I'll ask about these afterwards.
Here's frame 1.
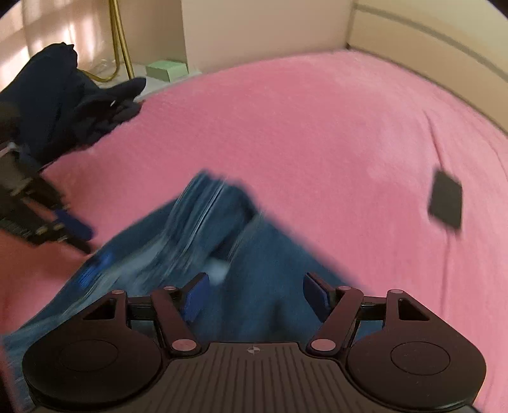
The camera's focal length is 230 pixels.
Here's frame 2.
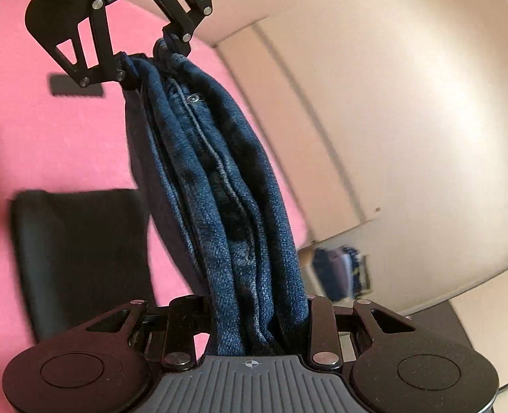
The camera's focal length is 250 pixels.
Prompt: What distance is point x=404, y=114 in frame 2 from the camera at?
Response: Approximately 49 in.

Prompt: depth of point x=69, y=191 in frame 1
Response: Approximately 12 in.

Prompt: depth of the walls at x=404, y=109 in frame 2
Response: Approximately 49 in.

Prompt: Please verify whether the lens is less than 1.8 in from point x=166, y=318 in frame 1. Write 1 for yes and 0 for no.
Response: 0

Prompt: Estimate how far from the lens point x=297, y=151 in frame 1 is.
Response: Approximately 13 in.

